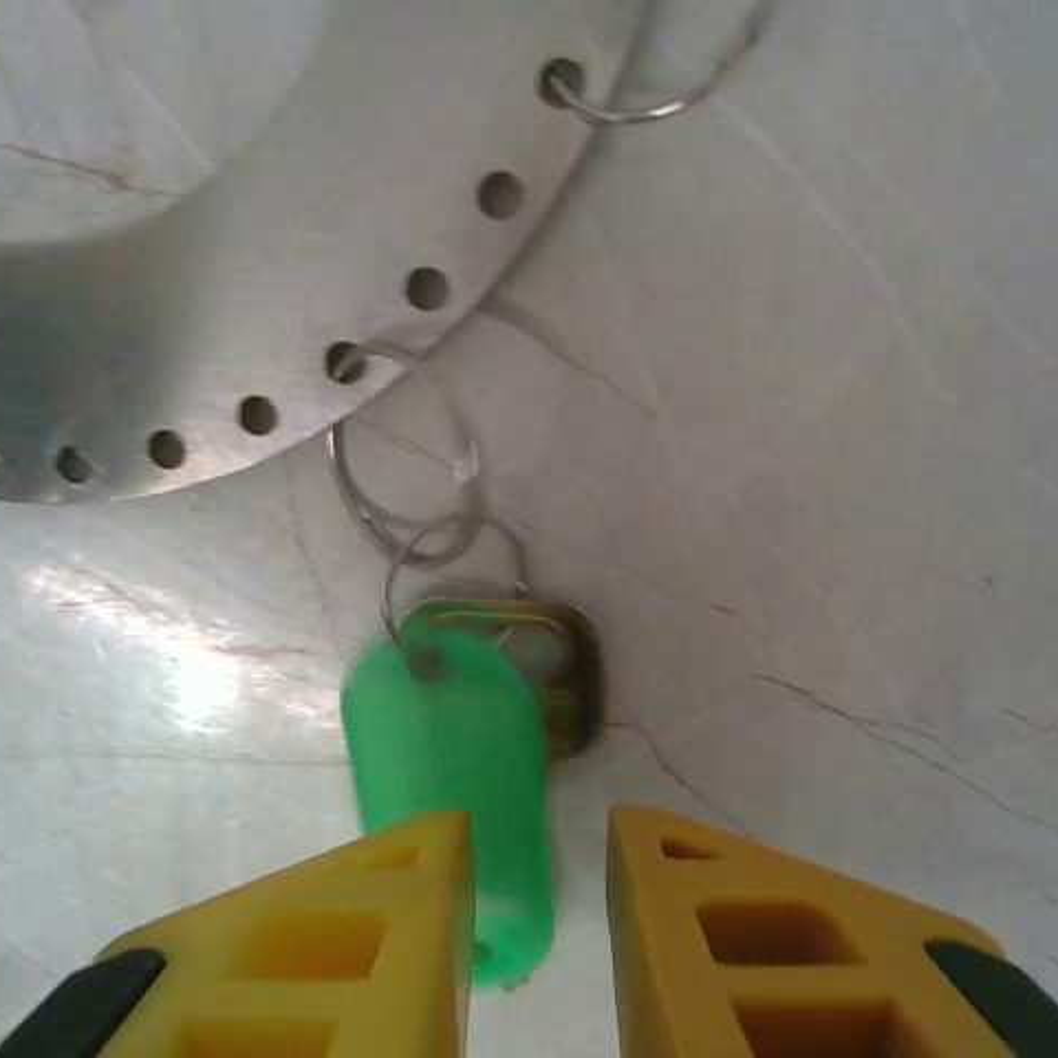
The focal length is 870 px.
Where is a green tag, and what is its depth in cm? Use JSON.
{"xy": [452, 737], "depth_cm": 9.6}
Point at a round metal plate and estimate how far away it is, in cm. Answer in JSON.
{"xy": [139, 362], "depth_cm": 9.6}
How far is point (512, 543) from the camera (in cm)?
9.7
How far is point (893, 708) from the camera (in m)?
0.098
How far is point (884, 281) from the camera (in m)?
0.087
